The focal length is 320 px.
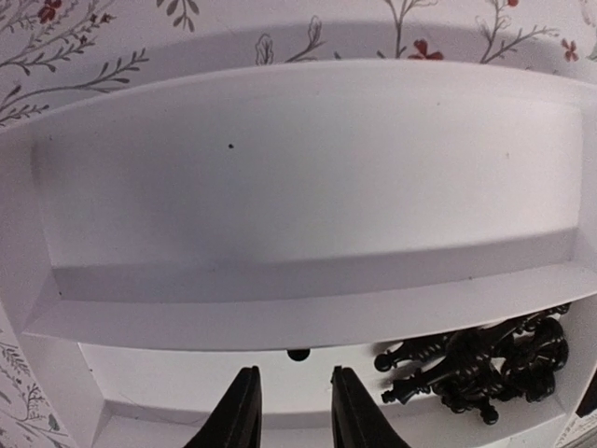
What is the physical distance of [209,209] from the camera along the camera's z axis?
114mm

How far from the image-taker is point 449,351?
0.118 m

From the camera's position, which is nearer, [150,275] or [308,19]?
[308,19]

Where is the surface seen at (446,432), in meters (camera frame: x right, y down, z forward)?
(0.076, 0.108, 0.124)

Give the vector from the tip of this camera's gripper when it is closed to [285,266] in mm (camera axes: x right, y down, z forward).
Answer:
(-4, -34, 25)

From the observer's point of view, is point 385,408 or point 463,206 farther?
point 385,408

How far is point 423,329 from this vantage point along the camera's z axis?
0.104m

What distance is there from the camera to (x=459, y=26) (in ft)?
0.319

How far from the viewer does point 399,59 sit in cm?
10.2

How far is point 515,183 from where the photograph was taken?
0.111 m

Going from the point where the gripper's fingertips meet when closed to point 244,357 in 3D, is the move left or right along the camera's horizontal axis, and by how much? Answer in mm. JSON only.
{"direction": "left", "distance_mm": 23}

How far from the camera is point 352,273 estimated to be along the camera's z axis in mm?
119

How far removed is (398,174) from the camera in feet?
0.363

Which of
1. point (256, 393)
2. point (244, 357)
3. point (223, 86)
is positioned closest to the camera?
point (256, 393)

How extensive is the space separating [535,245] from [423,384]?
0.081 metres

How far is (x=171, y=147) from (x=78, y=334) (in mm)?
90

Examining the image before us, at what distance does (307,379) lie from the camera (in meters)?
0.132

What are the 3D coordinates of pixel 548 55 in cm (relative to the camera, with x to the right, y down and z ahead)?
(11.3, -7.3, 9.7)

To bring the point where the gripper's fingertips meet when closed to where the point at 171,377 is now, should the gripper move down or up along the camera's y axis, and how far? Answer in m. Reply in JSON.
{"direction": "down", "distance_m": 0.025}

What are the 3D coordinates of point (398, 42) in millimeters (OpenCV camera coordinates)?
(38, -65, 100)

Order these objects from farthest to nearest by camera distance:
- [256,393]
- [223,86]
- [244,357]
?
[244,357]
[223,86]
[256,393]

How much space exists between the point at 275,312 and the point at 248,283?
1.5cm

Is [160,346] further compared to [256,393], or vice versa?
[160,346]

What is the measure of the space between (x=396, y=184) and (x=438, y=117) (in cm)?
3.0

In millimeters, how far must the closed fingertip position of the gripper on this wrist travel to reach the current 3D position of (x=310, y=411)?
61

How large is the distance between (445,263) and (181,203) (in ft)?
0.348

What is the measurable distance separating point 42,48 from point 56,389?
0.161 m
